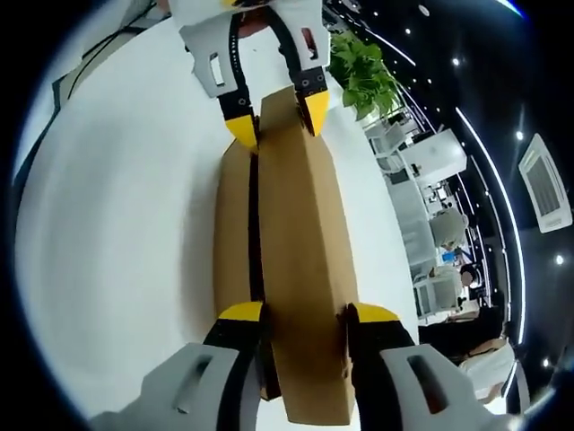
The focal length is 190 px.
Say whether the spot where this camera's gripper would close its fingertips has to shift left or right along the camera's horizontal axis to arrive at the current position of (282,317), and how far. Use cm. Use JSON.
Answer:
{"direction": "left", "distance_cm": 2.1}

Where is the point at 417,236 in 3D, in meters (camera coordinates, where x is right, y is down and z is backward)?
(0.608, 0.088, -0.831)

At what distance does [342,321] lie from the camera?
0.094 m

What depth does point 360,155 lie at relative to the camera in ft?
2.520

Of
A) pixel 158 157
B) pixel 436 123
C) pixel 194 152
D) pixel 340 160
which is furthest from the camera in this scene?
pixel 436 123

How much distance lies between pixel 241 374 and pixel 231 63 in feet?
0.563

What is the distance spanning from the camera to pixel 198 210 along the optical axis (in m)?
0.209

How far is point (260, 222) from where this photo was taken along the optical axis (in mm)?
127

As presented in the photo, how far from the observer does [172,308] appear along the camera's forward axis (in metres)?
0.148

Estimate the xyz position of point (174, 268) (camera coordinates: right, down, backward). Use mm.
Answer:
(-134, 53, -166)

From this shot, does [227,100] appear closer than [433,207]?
Yes

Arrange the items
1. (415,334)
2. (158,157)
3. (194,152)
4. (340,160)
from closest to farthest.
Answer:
(158,157) < (194,152) < (340,160) < (415,334)

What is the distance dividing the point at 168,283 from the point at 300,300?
15.1 cm

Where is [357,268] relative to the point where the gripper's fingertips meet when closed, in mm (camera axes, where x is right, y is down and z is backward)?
(129, 61, -301)

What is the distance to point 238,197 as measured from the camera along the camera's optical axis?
18.5 cm

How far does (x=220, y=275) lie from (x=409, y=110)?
6264mm

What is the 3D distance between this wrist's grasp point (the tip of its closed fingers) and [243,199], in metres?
0.109

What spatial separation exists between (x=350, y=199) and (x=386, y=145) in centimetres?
196.8

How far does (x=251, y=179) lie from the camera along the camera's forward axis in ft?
0.581

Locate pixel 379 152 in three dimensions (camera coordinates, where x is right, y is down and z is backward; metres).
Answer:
(0.996, -0.826, -2.074)

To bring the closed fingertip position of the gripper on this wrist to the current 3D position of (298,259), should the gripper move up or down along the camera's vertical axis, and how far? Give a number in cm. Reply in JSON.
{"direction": "up", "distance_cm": 3.2}

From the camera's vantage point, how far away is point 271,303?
103mm

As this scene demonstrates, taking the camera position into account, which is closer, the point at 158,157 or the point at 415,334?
the point at 158,157

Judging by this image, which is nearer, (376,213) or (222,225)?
(222,225)

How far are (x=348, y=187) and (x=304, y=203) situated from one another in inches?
17.81

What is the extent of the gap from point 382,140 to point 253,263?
244.0 cm

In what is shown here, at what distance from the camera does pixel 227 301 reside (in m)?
0.162
